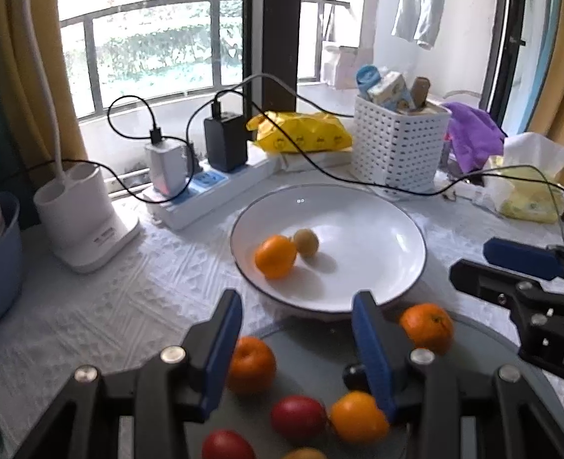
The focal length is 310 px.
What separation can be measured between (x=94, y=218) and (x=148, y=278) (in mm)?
102

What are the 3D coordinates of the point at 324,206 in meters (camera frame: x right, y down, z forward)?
(0.046, -0.025, 0.329)

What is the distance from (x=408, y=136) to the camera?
0.996 feet

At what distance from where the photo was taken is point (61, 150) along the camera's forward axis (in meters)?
0.266

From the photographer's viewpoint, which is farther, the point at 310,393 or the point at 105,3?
the point at 105,3

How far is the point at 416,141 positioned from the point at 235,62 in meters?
0.315

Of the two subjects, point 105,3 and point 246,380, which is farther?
point 105,3

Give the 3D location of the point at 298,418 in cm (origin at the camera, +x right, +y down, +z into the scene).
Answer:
(0.8, 10.5, 14.6)

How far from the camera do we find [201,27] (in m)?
0.382

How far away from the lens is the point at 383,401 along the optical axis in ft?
0.236

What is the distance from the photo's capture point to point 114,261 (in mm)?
273

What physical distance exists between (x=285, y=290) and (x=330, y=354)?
0.211 ft

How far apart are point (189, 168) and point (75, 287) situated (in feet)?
0.631

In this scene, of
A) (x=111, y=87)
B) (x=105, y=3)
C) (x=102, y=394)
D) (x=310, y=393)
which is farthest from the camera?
(x=111, y=87)

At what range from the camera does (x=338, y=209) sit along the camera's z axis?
327mm

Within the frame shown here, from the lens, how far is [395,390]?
68 mm

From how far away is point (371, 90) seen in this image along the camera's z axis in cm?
30.3

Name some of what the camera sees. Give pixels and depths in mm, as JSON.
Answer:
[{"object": "small yellow-green fruit", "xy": [307, 243], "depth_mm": 260}, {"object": "dark round tray", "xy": [485, 349], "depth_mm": 192}]
